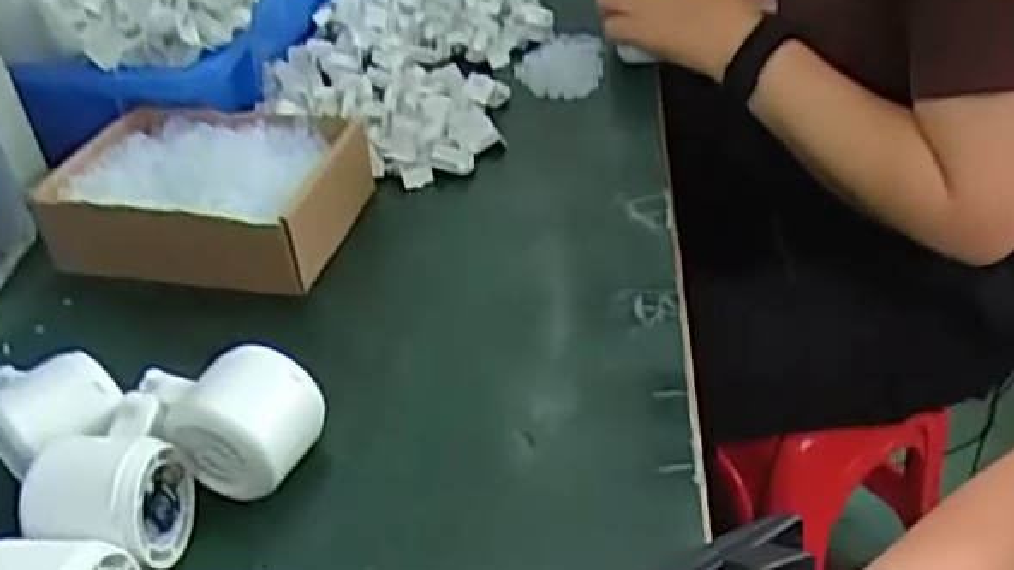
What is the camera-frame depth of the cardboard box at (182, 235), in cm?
65.4
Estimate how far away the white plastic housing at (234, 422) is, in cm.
48.6
